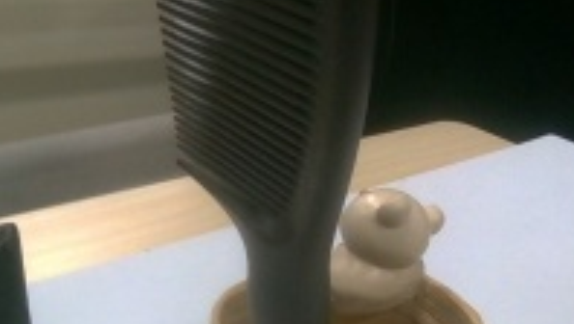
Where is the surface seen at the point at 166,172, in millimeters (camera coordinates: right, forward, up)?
(-365, 1893, -32)

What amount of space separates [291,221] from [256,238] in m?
0.013

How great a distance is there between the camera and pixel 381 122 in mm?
1572

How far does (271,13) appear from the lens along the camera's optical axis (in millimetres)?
99

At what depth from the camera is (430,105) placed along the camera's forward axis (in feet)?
4.775

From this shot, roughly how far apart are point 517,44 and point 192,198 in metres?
0.990

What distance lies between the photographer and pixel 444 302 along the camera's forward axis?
188 mm

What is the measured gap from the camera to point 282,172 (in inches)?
4.39

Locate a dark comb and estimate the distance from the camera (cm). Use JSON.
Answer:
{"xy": [282, 79], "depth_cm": 10.3}

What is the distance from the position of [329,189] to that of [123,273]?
8.66 inches

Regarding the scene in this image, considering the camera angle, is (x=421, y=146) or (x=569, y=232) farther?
(x=421, y=146)

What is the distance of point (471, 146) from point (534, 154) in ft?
0.229

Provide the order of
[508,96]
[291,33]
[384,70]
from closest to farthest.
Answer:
1. [291,33]
2. [508,96]
3. [384,70]

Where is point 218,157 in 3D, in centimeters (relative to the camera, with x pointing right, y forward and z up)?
(-1.4, 12.6, 0.1)

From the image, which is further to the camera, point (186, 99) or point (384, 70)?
point (384, 70)

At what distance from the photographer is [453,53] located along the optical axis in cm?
137.7

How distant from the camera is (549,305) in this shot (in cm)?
32.5

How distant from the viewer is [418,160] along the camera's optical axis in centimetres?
53.6
